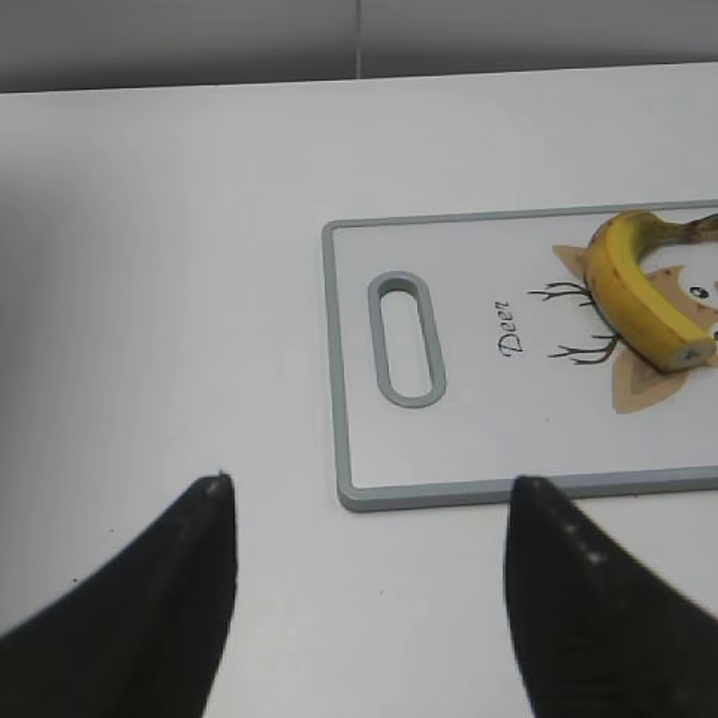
Tell me which way, left or right, the TCP should go for the banana at [636, 292]. Tell me briefly.
Answer:
right
Fingertips: closer than 0.2 m to the board at [473, 434]?
Answer:
no
How far ahead, along the approach direction, is the banana at [636, 292] from the gripper fingers, in m? Roughly is fine. Tell me briefly.
Answer:
0.32 m ahead.
